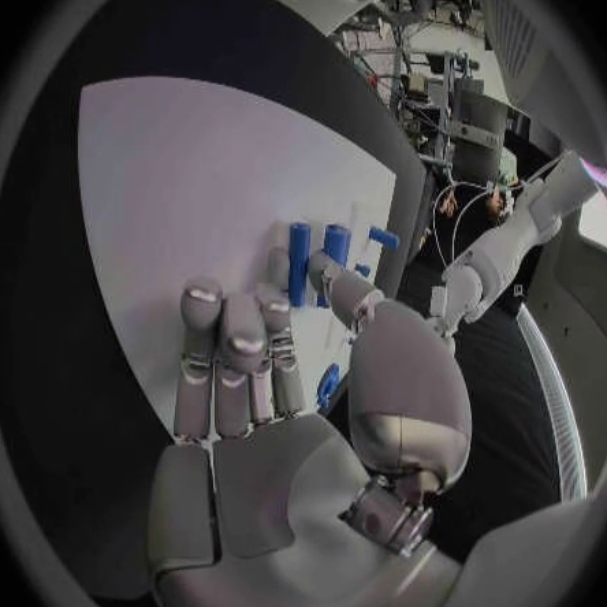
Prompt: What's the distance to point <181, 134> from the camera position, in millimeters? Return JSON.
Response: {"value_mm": 63}

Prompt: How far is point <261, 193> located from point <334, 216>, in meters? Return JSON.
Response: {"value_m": 0.090}

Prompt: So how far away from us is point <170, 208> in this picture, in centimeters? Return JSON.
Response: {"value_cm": 7.3}

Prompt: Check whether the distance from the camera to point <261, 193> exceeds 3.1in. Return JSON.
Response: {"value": true}

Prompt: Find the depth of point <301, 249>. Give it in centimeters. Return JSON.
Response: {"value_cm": 13.5}

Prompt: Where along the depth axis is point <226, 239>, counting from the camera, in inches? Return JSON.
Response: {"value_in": 4.1}

